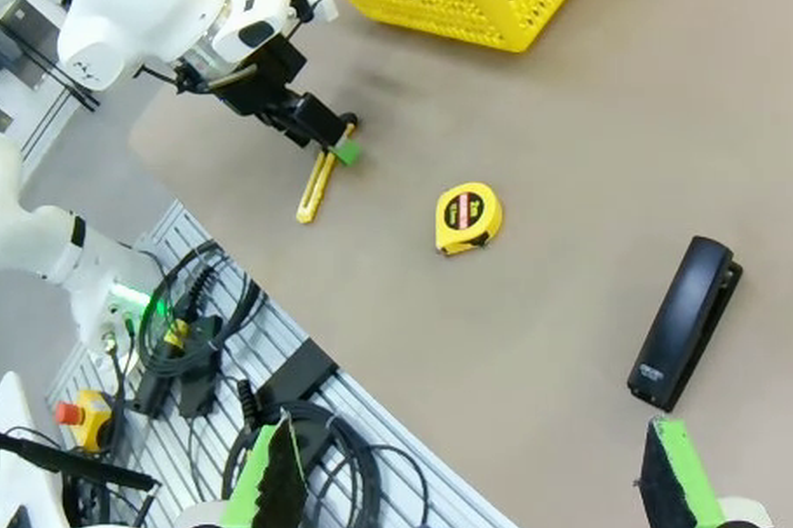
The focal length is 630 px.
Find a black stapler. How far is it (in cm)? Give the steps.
Position in the image: (685, 321)
Opposite edges: (644, 402), (722, 246)
Apparent size = sqrt((722 - 644)**2 + (402 - 246)**2) = 174 px
True size ~ 11.5 cm
Distance = focal length * true size / apparent size = 630 * 11.5 / 174 = 41.6 cm
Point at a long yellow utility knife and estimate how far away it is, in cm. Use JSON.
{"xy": [319, 187], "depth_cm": 67.8}
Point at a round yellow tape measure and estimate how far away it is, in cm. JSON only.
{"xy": [464, 218], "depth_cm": 54.5}
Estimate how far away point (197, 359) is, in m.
0.830
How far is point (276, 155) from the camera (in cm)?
75.9
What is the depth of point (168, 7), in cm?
49.0
